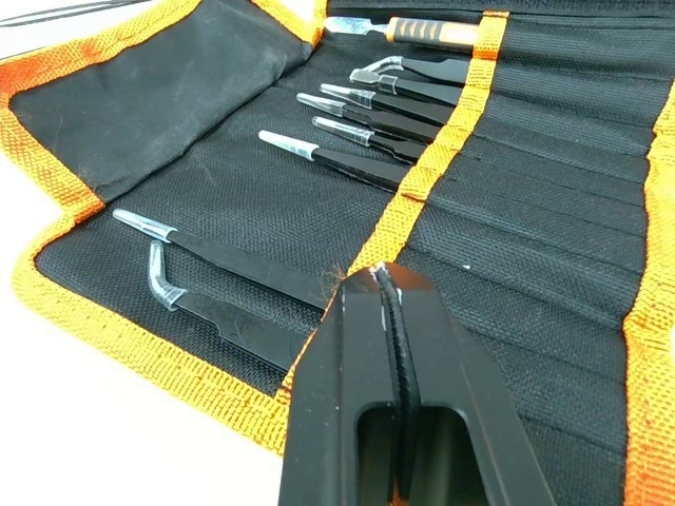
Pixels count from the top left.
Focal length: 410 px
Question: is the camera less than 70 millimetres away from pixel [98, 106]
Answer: nope

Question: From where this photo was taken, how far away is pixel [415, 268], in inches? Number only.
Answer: 4.5

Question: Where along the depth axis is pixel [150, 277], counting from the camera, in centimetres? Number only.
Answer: 11.7

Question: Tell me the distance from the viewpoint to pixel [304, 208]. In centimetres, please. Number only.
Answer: 13.2

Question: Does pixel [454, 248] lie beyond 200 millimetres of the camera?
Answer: nope

